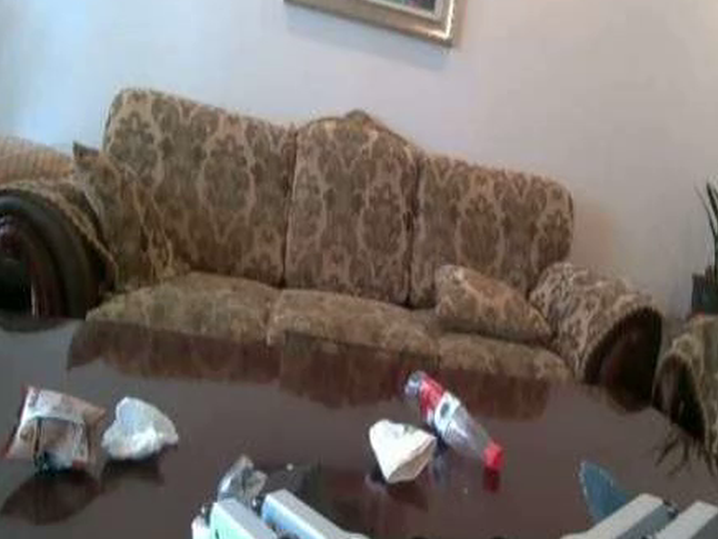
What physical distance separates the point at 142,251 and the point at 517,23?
1.889m

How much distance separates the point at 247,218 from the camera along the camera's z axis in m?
2.286

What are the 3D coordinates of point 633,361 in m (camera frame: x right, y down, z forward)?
(1.014, 0.253, 1.865)

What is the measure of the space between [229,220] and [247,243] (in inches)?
3.91

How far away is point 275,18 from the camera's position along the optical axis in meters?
2.556

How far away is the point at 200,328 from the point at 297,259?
66.0 cm

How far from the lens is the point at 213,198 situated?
226.9 centimetres

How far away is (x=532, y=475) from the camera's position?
37.05 inches

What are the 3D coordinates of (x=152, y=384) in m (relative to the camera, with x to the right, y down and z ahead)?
(-0.389, 0.166, 1.072)

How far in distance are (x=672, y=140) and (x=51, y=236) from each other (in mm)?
2814

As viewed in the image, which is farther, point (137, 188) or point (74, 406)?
point (137, 188)

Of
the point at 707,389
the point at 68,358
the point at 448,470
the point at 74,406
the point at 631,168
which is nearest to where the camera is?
the point at 74,406

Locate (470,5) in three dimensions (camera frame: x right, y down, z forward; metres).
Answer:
(0.551, -0.963, 2.606)

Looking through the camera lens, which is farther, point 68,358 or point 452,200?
point 452,200

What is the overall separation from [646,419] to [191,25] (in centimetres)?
221.5

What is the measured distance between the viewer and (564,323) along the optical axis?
200.9 centimetres

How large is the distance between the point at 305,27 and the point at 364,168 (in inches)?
24.57

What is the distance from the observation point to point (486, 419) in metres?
1.146

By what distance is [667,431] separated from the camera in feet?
4.077

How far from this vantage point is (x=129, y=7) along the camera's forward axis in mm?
2501

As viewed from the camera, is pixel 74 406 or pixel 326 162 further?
pixel 326 162

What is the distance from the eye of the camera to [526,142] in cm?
267.5

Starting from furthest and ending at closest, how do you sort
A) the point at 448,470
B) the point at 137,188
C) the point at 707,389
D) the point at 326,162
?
the point at 326,162 > the point at 137,188 > the point at 707,389 > the point at 448,470
